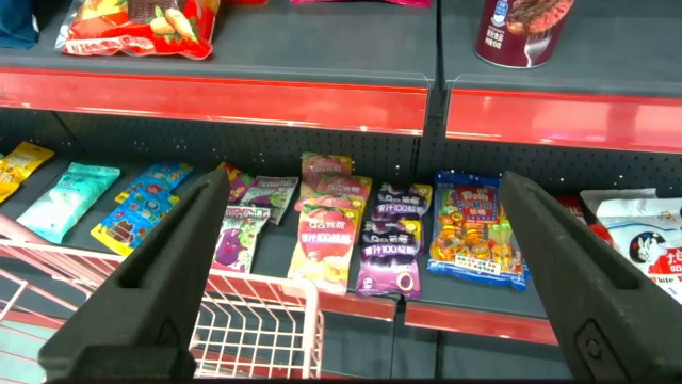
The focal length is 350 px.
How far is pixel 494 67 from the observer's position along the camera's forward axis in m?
0.293

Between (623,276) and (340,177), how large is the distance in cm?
64.5

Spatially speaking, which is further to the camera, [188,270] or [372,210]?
[372,210]

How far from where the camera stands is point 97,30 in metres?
0.352

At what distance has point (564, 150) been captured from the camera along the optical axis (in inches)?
25.02

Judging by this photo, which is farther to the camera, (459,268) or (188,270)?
(459,268)

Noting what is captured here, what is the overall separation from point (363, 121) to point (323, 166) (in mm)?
432

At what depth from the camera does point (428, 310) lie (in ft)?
1.909

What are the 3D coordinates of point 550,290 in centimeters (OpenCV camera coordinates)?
(5.9, 2.6, 9.8)

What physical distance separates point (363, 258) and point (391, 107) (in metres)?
0.381

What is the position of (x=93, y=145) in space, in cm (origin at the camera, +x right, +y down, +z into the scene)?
(-61.2, -13.2, 84.8)

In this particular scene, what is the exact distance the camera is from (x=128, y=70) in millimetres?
336

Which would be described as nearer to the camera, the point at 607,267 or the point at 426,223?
the point at 607,267

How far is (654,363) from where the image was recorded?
0.066 meters

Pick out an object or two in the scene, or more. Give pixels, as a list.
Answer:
- pink wire cart (266, 320)

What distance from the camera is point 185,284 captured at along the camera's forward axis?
0.090m

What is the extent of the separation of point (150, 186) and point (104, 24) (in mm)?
471

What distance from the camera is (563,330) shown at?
0.306 ft
